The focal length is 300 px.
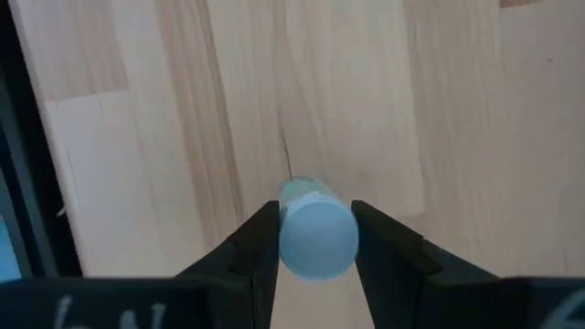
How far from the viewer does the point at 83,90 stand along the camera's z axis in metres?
0.15

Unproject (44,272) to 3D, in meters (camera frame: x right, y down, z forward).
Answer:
(-0.133, 0.058, 0.158)

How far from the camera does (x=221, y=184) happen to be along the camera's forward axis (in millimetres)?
156

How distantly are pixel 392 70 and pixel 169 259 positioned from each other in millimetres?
153

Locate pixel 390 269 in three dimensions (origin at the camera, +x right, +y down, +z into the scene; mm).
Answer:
(26, 27, 78)

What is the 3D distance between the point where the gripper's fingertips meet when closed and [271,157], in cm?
5.4

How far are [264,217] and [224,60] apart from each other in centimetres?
9.3

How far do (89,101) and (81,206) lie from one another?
5.6 cm

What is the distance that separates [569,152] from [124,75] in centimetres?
23.2

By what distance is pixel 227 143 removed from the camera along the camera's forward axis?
0.501ft

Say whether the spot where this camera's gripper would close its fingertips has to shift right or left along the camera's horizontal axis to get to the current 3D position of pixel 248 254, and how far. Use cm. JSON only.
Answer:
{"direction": "left", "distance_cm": 2.0}

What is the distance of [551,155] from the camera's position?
0.15 metres

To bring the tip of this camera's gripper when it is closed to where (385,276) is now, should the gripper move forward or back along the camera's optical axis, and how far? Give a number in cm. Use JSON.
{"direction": "back", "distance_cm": 2.8}

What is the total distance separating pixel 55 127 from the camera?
0.499ft

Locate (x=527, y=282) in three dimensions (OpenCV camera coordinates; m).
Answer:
(0.030, 0.015, 0.038)

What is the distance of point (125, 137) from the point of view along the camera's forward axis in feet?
0.50

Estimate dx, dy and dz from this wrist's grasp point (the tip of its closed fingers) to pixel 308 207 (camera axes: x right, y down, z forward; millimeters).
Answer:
(-6, -5, -16)

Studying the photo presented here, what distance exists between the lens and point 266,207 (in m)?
0.10

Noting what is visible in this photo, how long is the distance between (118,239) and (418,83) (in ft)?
0.58

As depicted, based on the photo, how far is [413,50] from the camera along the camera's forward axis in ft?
0.48

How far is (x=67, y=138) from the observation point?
0.15 m

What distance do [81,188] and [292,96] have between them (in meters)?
0.12
